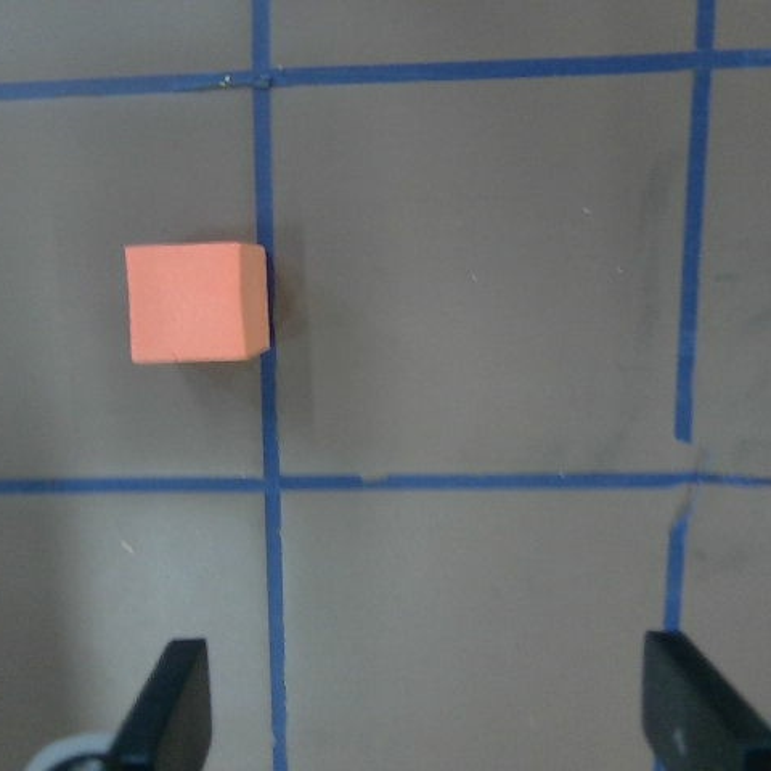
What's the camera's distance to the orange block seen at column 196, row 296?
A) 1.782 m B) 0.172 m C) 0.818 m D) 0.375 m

D)

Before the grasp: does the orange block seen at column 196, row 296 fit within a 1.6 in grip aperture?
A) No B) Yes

A)

